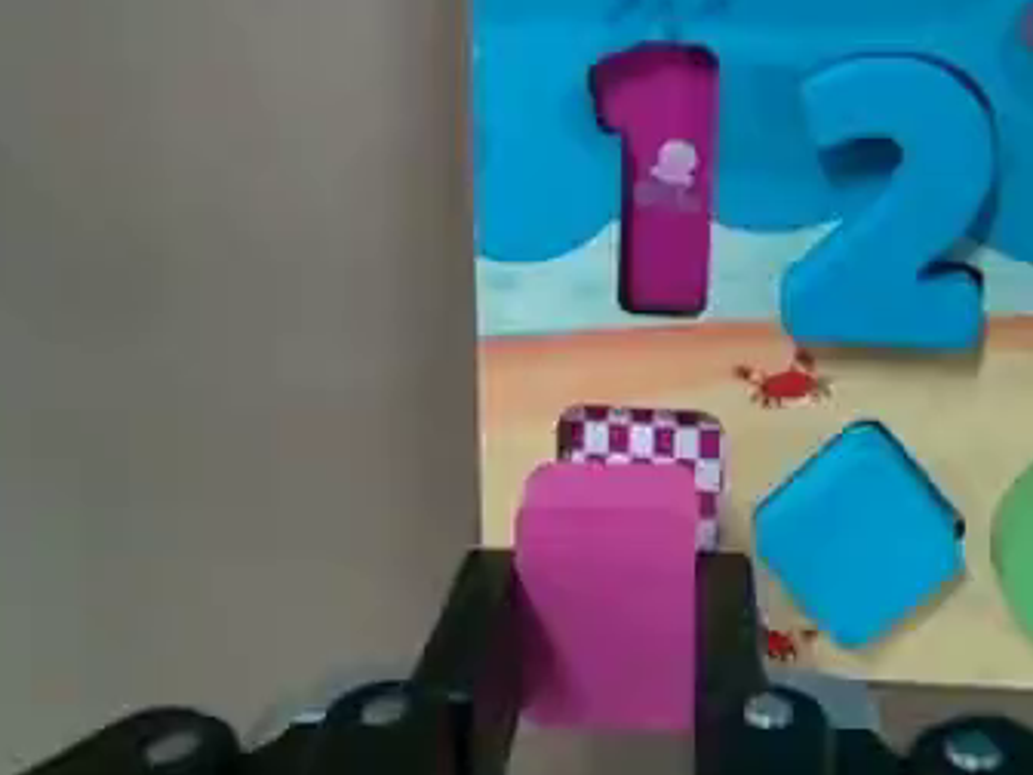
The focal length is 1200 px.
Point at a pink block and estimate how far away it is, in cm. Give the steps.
Position in the image: (604, 536)
Edges: (607, 468), (607, 727)
Size in the image = 727 - 468 = 259 px
True size ≈ 3.1 cm
Distance = focal length × true size / size in the image = 1200 × 3.1 / 259 = 14.4 cm
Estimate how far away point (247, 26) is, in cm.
16.1
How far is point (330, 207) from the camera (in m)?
0.169
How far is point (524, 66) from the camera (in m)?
0.154
